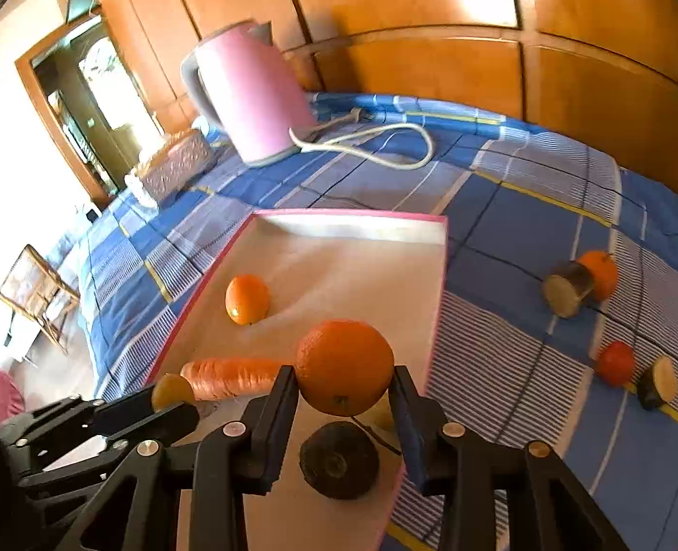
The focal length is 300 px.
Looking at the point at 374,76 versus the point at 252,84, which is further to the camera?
the point at 374,76

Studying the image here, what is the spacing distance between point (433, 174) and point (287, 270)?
0.191 meters

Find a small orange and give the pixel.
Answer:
(600, 274)

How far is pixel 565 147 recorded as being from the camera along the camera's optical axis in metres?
0.272

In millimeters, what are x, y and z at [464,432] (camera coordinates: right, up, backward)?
(37, -45, -72)

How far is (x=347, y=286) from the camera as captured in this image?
231mm

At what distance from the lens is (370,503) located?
126 millimetres

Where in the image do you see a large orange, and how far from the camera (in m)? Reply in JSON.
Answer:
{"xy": [345, 368], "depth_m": 0.104}

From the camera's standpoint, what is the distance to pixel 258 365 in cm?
17.9

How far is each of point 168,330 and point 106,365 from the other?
98mm

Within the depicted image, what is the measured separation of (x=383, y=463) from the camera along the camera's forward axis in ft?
0.457

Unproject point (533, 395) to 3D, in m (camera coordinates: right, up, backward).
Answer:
(0.121, -0.073, -0.143)

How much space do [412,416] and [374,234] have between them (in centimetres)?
18.7

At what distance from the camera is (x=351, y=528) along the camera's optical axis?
0.118m

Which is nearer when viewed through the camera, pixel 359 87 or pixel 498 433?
pixel 498 433

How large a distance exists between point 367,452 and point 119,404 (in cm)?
14.0

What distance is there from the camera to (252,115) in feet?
1.268

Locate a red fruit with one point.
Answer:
(614, 362)

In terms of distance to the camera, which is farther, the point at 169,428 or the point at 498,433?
the point at 498,433

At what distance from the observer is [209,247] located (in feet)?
1.080
